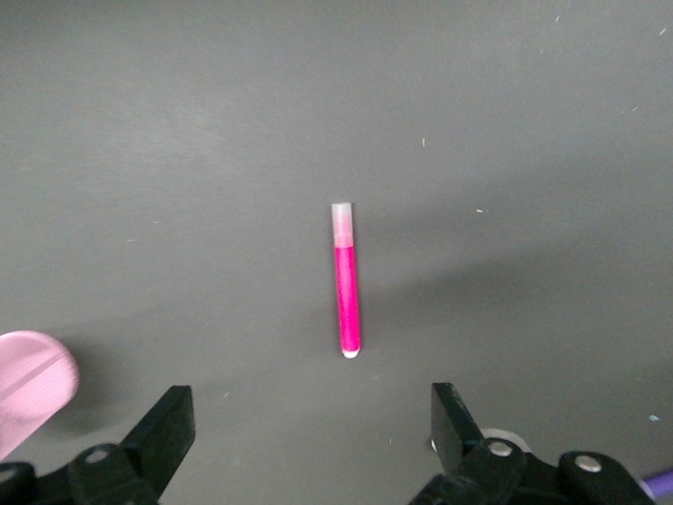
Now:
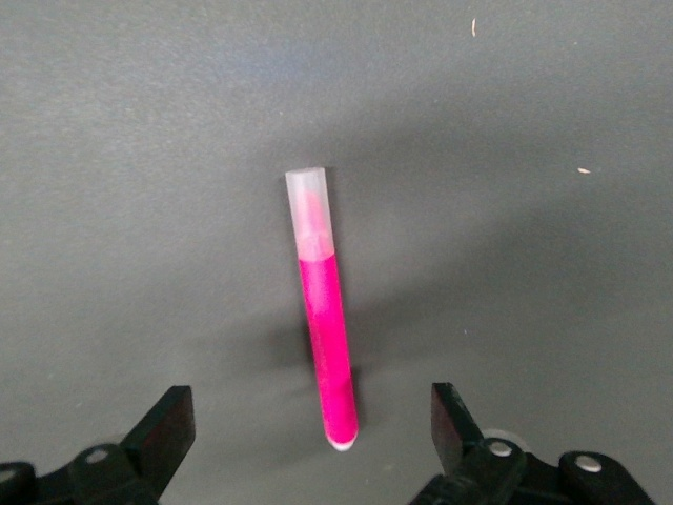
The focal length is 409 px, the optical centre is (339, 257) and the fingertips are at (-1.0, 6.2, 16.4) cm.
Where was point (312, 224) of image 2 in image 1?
[344, 229]
